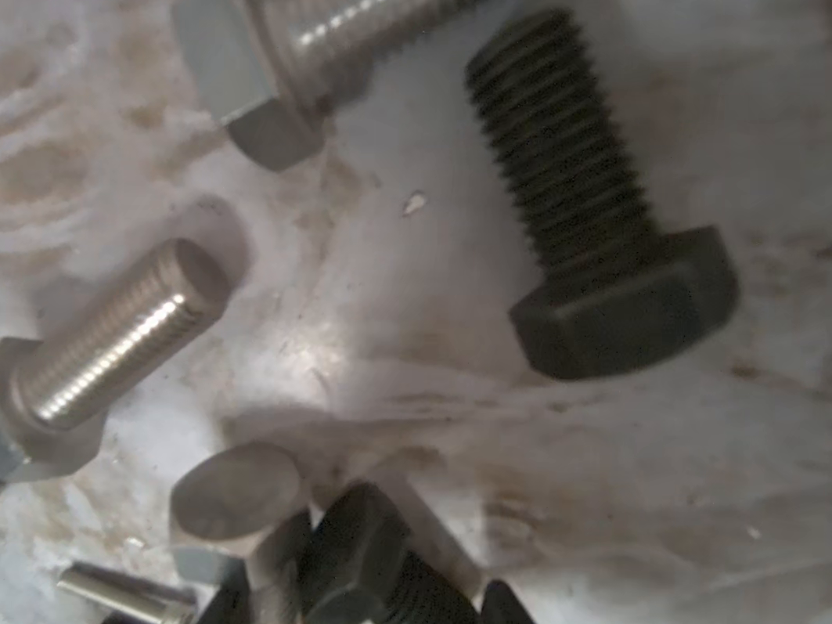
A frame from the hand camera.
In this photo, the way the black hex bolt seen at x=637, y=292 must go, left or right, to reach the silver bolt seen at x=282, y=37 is left.
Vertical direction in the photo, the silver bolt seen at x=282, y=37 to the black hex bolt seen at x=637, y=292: down.
